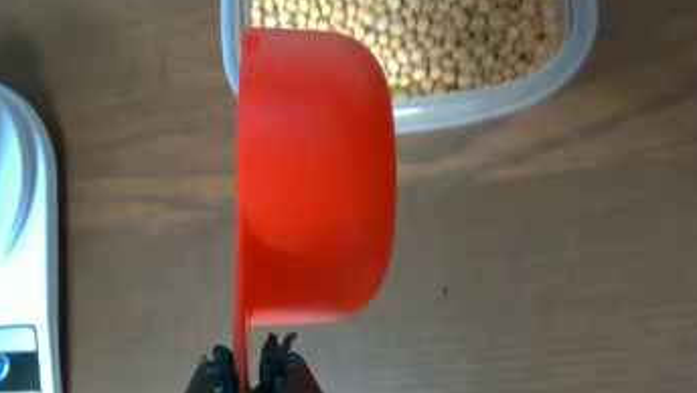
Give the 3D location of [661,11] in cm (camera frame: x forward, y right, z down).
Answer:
(34.9, 15.0, -9.1)

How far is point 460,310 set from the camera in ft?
1.116

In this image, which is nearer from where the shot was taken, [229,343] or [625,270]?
[625,270]

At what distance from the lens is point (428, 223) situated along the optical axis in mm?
349

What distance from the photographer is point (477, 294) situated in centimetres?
34.0

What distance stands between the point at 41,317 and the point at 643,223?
1.034 feet

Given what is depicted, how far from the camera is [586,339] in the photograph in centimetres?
32.9

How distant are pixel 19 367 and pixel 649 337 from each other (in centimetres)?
32.5

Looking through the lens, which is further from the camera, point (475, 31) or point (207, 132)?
point (207, 132)

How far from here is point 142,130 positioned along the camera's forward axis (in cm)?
38.6

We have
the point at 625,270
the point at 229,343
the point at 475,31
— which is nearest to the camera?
the point at 475,31

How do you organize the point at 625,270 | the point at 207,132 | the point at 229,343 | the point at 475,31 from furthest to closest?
the point at 207,132 > the point at 229,343 > the point at 625,270 > the point at 475,31

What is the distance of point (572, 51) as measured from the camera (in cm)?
28.2

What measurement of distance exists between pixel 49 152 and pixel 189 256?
0.109 m

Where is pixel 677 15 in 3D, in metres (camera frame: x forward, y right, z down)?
(0.347, 0.157, -0.088)

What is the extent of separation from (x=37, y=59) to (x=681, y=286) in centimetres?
38.7

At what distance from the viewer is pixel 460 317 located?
1.114 ft

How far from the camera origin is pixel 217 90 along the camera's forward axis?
0.382 m

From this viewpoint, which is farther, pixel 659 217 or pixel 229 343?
pixel 229 343

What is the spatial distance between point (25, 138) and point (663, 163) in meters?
0.337

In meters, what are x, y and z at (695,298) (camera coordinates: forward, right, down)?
(0.325, 0.152, 0.045)

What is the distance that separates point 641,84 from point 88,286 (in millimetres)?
316

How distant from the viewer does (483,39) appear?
12.04 inches
